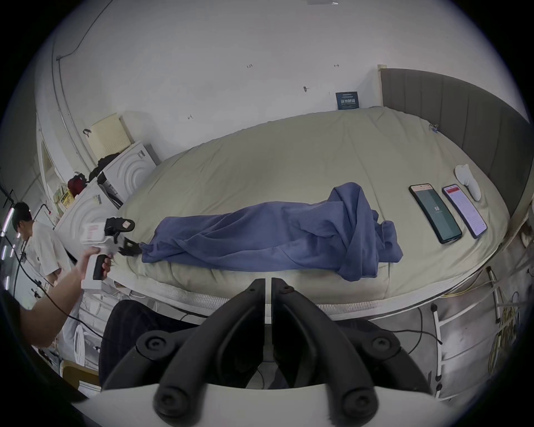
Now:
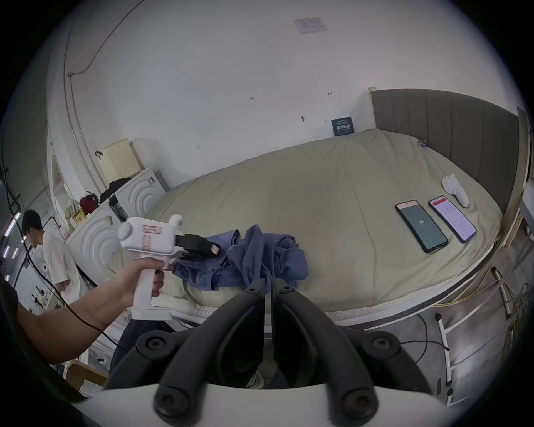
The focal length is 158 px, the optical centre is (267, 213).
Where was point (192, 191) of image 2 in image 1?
[183, 162]
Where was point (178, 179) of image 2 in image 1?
[170, 151]
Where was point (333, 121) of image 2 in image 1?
[337, 94]
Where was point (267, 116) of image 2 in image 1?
[266, 84]
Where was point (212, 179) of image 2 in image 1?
[205, 149]
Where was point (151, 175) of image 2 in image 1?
[141, 148]
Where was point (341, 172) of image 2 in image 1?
[348, 145]
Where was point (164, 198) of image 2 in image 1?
[154, 172]
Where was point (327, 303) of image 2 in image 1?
[336, 295]
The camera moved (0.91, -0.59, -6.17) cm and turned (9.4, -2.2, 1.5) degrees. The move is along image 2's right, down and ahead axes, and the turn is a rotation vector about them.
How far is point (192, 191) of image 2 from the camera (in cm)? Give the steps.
Match in image 1: (183, 162)
Lens distortion: too large to triangulate
Estimated depth: about 106.9 cm
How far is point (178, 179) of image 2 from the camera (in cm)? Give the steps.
Match in image 1: (170, 151)
Lens distortion: too large to triangulate
Estimated depth: about 156.3 cm
